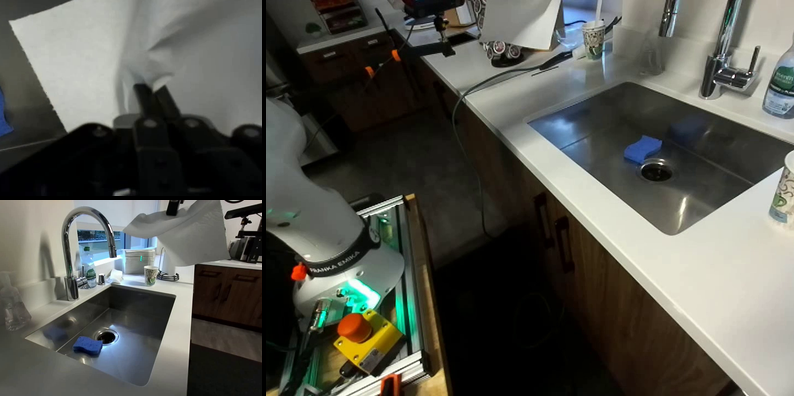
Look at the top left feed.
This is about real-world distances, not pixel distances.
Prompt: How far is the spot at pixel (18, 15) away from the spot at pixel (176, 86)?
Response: 20.5 inches

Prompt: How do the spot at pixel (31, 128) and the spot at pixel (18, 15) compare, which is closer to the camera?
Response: the spot at pixel (18, 15)

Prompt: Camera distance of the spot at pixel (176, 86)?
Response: 7.1 inches

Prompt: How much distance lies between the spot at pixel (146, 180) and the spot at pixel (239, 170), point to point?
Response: 1.0 inches

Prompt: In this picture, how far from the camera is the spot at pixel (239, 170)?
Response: 4.0 inches

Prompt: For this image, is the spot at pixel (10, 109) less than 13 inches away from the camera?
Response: no

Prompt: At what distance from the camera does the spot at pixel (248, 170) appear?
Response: 4.0 inches

